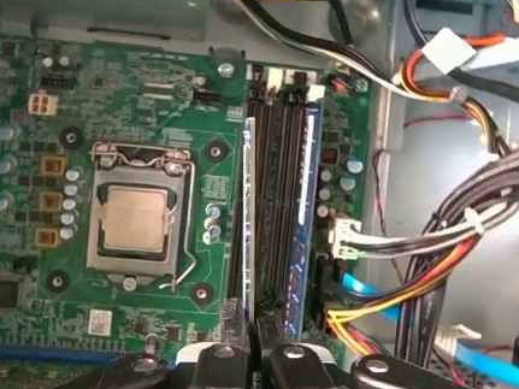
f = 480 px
depth of the motherboard @ (75, 165)
0.247 meters
Depth estimate for the CPU socket @ (142, 183), please.
0.245 meters
Before the grasp: does the CPU socket @ (142, 183) fit within a 0.076 meters grip aperture?
Yes
Between the motherboard @ (75, 165) and the CPU socket @ (142, 183), what's the distance?
0.037 meters
